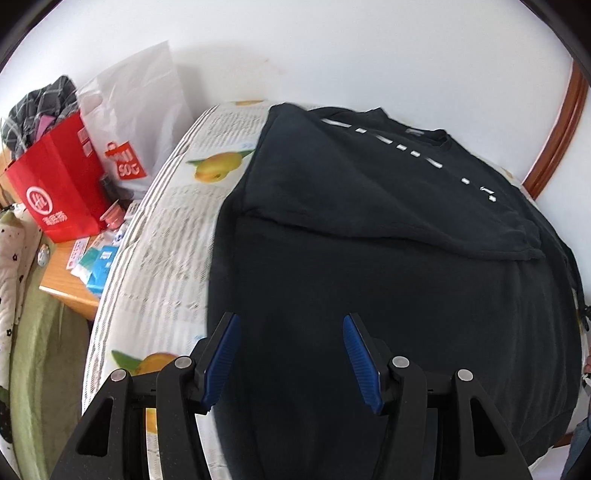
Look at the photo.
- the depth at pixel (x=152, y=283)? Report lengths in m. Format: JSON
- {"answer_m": 0.168}
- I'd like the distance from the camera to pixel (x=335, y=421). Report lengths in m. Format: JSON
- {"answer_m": 0.108}
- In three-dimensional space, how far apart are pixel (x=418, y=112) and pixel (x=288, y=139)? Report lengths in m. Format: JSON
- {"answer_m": 0.371}
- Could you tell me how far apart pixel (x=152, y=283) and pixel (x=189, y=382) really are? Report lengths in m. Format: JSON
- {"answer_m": 0.136}
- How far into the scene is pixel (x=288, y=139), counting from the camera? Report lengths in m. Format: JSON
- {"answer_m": 0.259}
